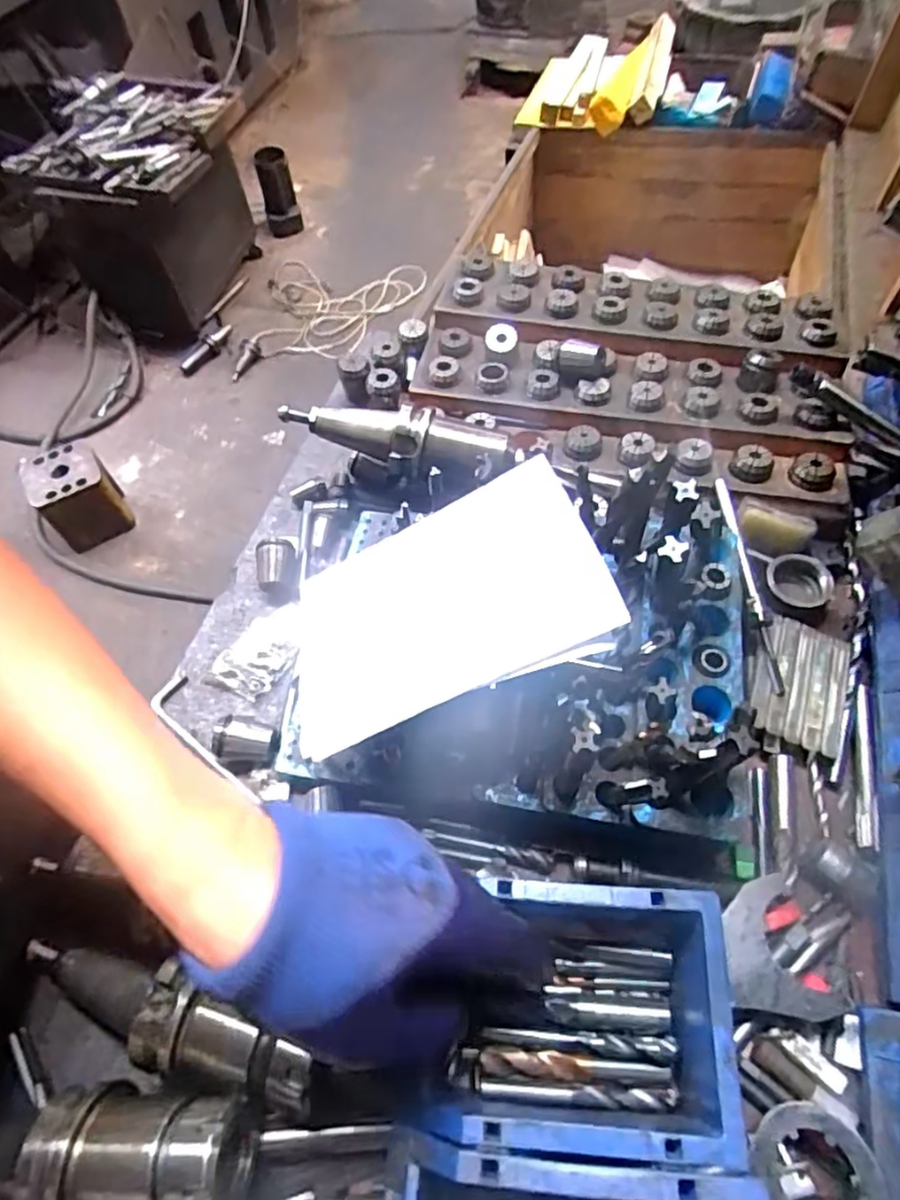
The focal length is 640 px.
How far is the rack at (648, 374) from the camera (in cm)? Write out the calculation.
Endpoints: (418, 366), (850, 438)
True size ≈ 39.5 cm
Size in pixels = √((850 − 418)² + (438 − 366)²) = 438 px
Distance = focal length × true size / size in pixels = 640 × 39.5 / 438 = 57.7 cm
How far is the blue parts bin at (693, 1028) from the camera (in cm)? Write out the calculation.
Endpoints: (407, 1118), (743, 1118)
True size ≈ 16.7 cm
Size in pixels = 743 − 407 = 336 px
Distance = focal length × true size / size in pixels = 640 × 16.7 / 336 = 31.8 cm
